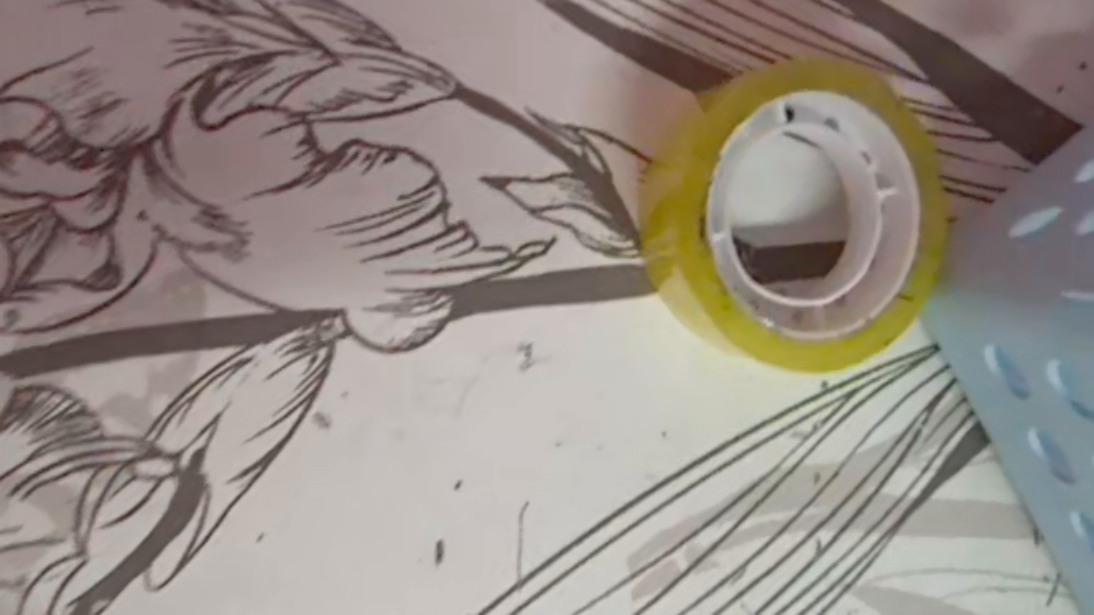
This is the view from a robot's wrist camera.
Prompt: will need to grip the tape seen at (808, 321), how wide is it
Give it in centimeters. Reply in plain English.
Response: I'd put it at 4.6 cm.

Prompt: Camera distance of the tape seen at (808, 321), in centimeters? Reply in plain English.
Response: It's roughly 17.2 cm from the lens.

